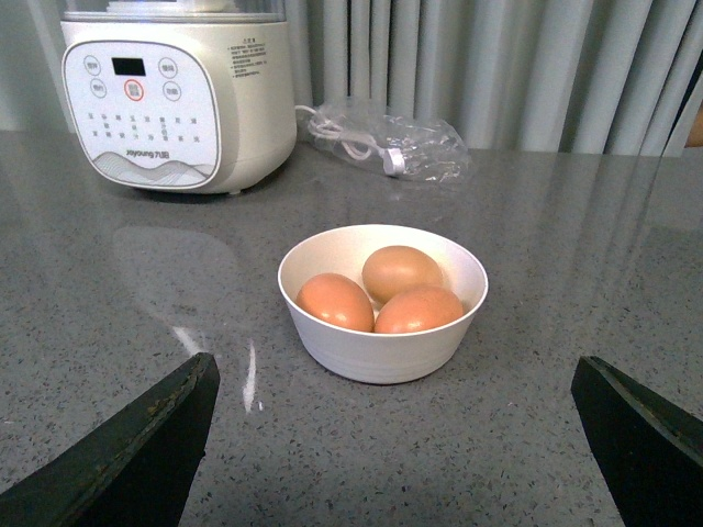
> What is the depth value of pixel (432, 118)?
25.0 inches
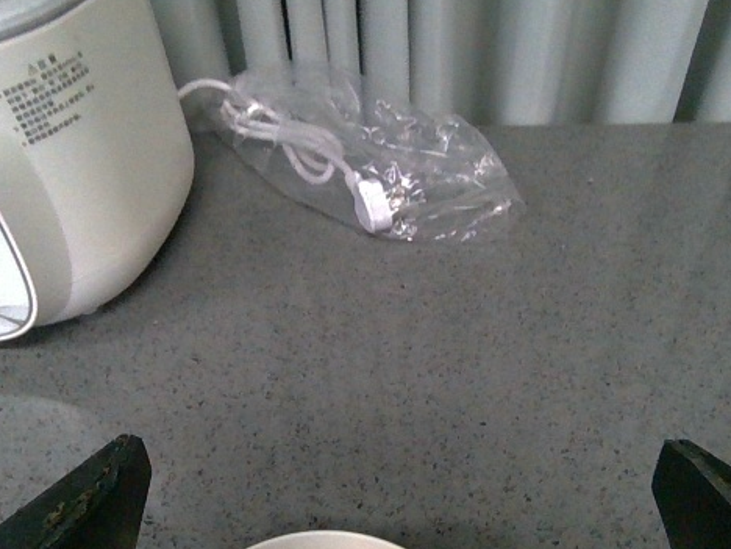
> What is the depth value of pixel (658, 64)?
19.7 inches
